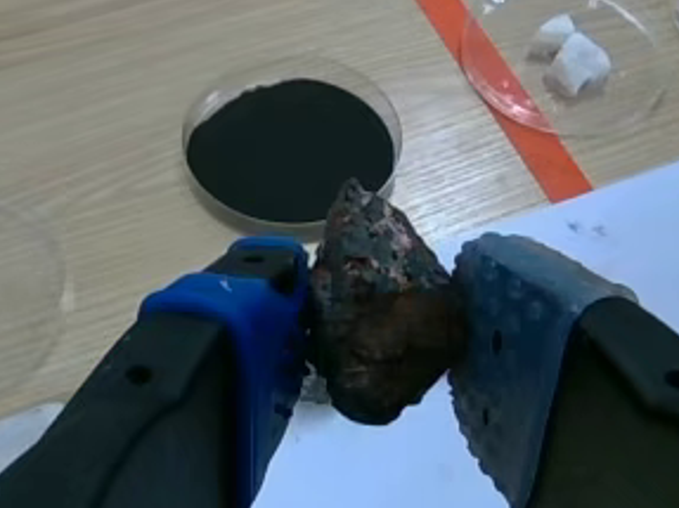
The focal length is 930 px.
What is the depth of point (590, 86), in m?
0.406
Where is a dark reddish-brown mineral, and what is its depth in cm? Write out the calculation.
Pixel: (391, 322)
Edge pixels: (310, 346), (433, 254)
Apparent span = √((433 − 310)² + (346 − 254)²) = 154 px
Real span ≈ 2.5 cm
Distance = focal length × real span ÷ apparent span = 930 × 2.5 ÷ 154 = 15.1 cm
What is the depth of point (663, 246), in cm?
36.4
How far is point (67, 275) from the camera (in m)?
0.350
